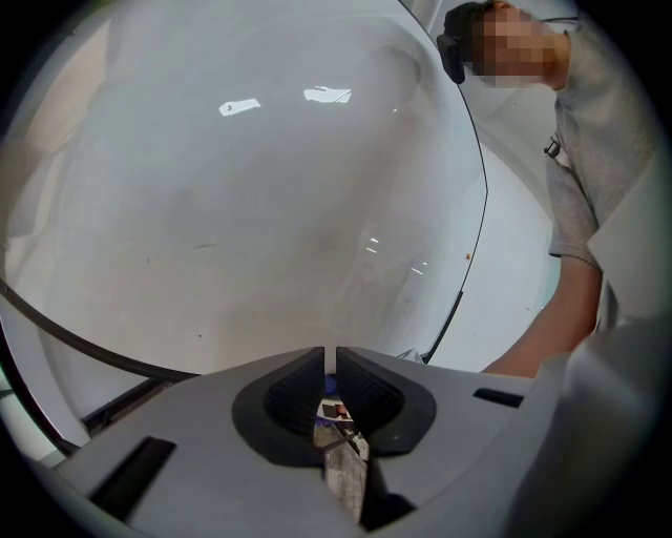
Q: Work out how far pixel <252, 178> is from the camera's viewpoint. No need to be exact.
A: 4 inches.
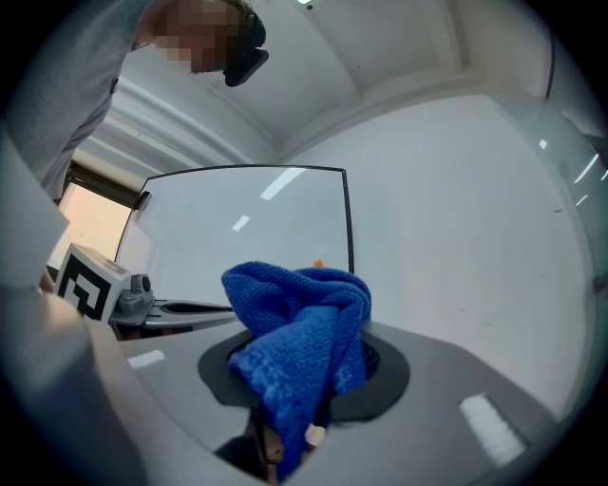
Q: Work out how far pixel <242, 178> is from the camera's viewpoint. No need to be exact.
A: 23 inches.
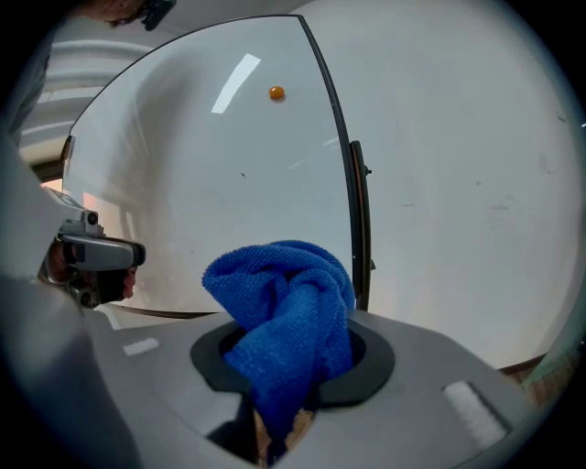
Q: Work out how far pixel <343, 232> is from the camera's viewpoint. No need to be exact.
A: 11 inches.
